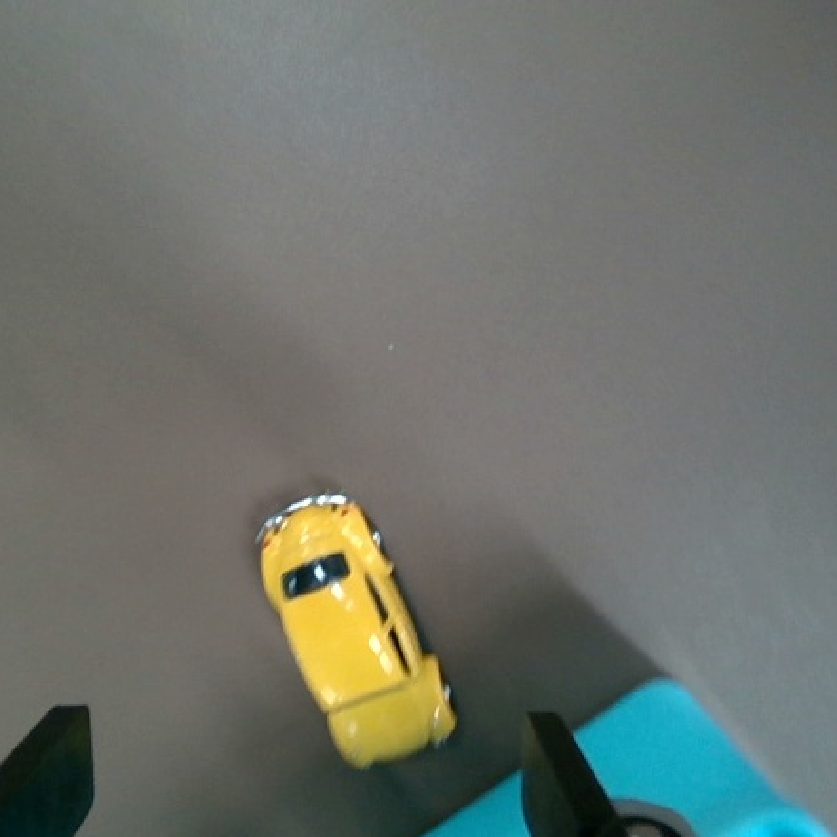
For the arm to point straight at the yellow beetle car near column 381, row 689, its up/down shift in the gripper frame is 3.6 centimeters down.
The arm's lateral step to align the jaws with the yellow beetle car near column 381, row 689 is 1.9 centimeters to the right.
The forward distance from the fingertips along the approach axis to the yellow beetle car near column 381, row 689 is 10.0 centimeters.
